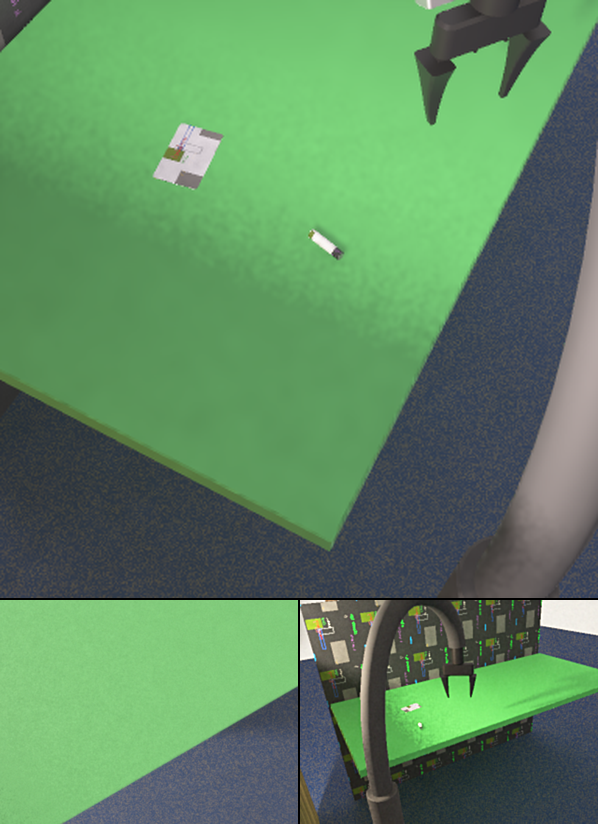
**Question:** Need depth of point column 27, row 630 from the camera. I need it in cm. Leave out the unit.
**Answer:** 20.2

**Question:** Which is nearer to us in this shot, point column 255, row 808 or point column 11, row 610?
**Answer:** point column 11, row 610

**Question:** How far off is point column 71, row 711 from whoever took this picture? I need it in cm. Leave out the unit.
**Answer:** 22.5

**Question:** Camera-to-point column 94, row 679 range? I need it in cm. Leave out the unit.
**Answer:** 21.6

